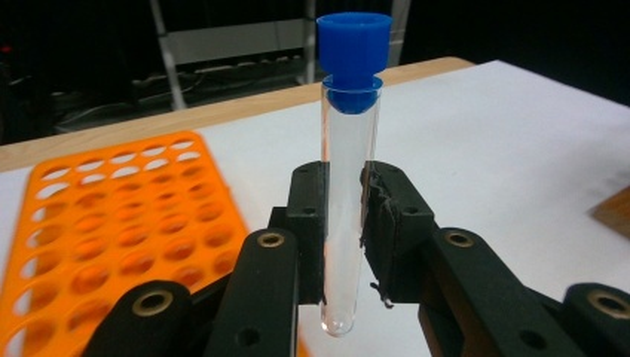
- How far does the surface at (357, 208) lie from the point of view of this shot? Roughly is fine. Say it as you would aloud.
- eighty-one millimetres
- The surface at (275, 145) — depth? Roughly is fine. Say it as you would aloud.
- three hundred fifty-nine millimetres
- Which is nearer to us in this shot, the surface at (183, 235) or the surface at (85, 170)?
- the surface at (183, 235)
- Tell me: the surface at (31, 307) or the surface at (363, 30), which is nearer the camera?
- the surface at (363, 30)
